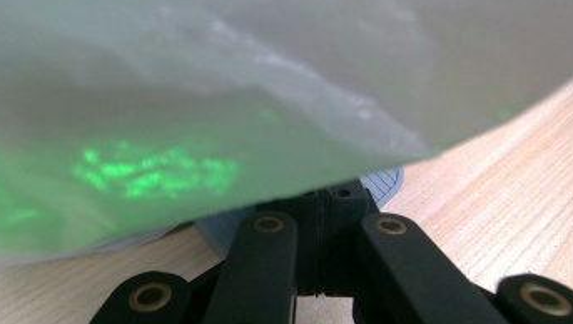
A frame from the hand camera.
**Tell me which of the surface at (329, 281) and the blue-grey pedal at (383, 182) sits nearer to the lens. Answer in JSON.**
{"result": "surface at (329, 281)"}

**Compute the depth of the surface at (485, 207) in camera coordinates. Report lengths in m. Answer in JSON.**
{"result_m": 0.140}

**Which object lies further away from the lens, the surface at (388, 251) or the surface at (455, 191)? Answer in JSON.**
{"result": "surface at (455, 191)"}

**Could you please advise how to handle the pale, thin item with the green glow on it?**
Gently, to avoid creasing or tearing it.

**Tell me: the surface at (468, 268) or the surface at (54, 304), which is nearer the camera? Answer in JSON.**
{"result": "surface at (54, 304)"}

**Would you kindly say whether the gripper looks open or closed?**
The gripper looks closed or nearly closed, though its tips are partly hidden.

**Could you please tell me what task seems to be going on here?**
Apparently handling items at a table.

